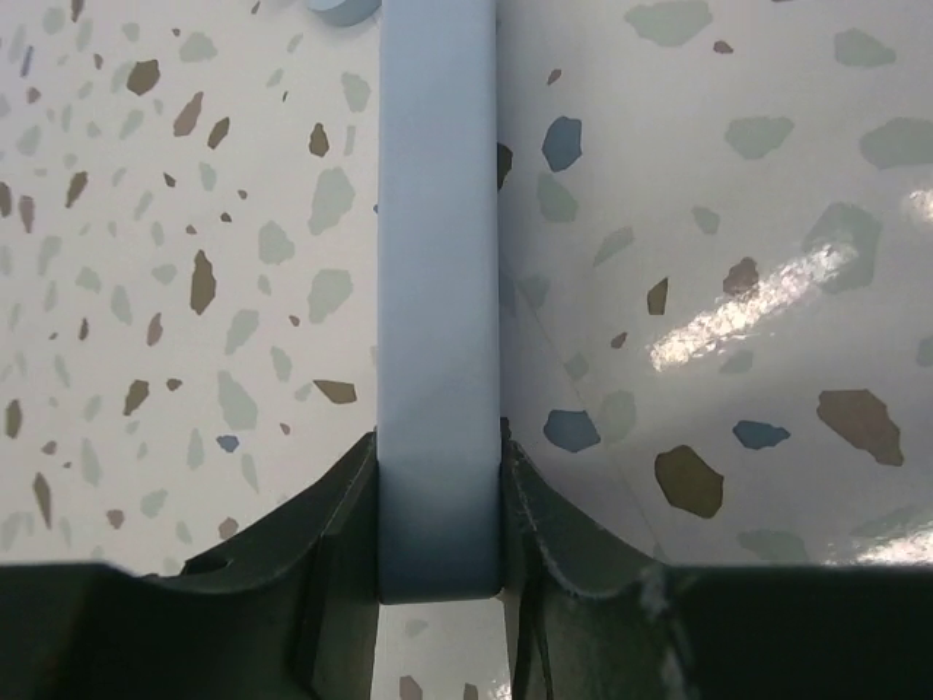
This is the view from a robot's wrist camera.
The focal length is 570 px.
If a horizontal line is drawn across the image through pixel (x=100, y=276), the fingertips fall below it.
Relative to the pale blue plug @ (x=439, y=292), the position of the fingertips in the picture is lower.
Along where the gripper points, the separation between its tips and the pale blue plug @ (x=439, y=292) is 0.7 inches.
